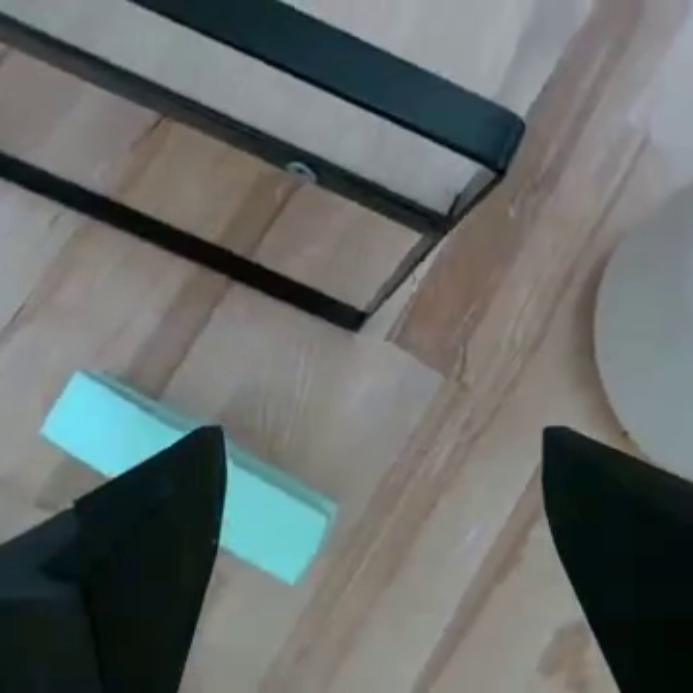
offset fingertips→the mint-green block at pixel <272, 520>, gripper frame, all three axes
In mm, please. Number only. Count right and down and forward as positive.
-30, 74, 87
